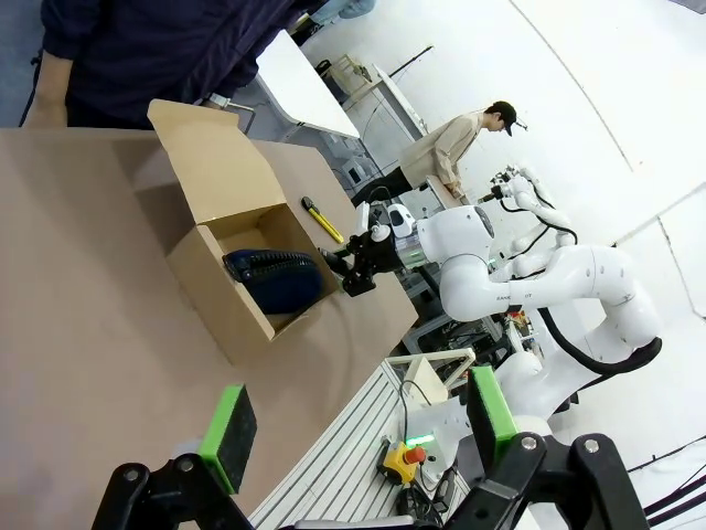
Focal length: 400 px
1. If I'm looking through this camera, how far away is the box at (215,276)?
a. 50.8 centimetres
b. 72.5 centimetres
a
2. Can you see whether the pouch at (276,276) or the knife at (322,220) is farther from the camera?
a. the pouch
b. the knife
b
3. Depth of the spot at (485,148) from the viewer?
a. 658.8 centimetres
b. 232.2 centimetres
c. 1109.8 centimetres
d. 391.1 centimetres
d
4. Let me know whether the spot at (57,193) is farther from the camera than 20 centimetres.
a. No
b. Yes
b
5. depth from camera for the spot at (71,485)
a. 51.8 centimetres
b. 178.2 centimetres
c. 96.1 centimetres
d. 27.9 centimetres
d
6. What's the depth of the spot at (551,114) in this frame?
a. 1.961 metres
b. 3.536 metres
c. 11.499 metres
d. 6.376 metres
b
